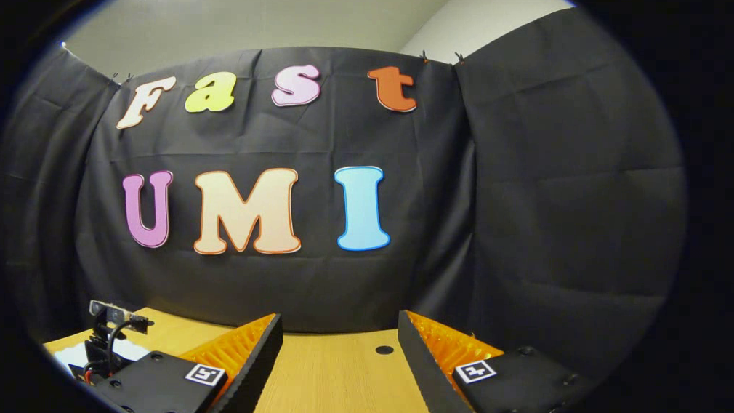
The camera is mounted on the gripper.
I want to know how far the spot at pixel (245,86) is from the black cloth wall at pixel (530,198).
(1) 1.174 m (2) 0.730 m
1
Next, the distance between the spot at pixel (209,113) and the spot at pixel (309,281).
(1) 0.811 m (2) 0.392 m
1
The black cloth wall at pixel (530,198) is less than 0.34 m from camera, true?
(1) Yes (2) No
2
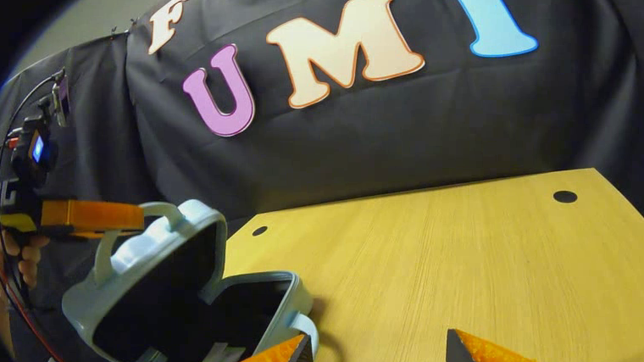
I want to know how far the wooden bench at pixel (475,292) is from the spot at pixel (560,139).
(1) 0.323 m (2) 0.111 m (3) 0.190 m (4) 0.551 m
4
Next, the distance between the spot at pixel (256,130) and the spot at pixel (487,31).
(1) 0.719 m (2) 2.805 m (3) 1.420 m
1
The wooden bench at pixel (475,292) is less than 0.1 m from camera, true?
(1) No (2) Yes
1
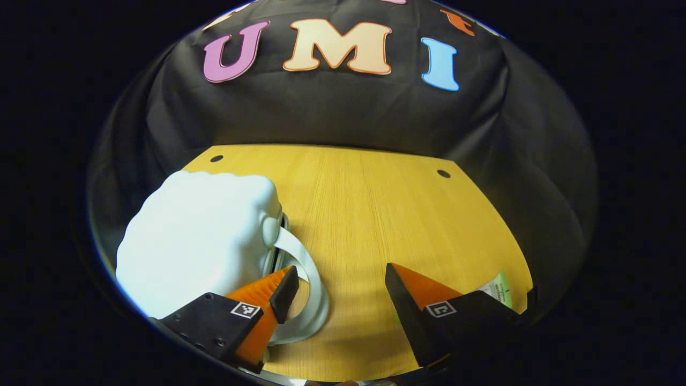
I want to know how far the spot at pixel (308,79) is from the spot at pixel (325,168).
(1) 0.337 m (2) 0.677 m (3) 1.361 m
1
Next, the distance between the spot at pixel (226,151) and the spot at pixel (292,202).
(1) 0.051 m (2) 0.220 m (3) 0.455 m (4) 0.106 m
3
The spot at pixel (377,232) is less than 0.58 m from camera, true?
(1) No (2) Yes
2
